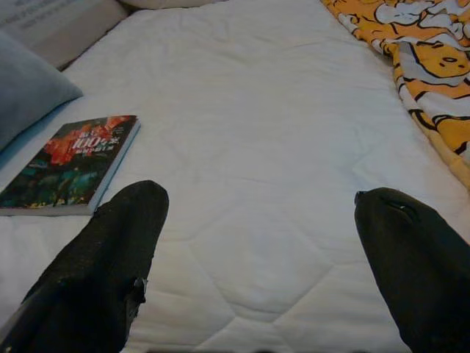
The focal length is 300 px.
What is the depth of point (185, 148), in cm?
43.9
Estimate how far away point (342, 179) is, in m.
0.357
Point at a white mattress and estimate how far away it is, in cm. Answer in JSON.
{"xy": [273, 117], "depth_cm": 46.8}
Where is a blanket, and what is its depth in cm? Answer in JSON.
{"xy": [423, 34], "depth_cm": 56.9}
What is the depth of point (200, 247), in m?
0.323
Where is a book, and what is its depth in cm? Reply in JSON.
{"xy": [66, 179], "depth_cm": 40.2}
